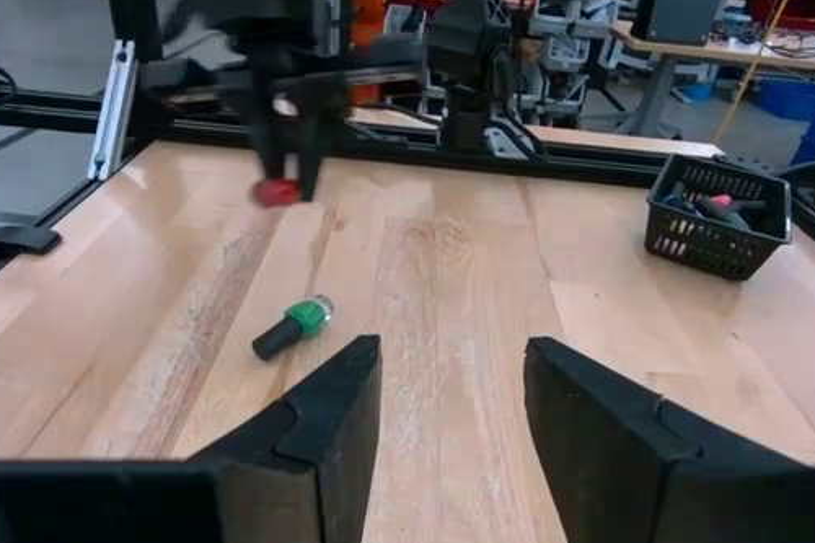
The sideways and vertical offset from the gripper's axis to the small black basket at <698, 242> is 24.5 cm to the right and 8.5 cm down.
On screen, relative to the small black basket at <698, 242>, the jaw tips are lower.
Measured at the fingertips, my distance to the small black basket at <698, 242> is 42.3 cm.
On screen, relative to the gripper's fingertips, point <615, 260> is higher.
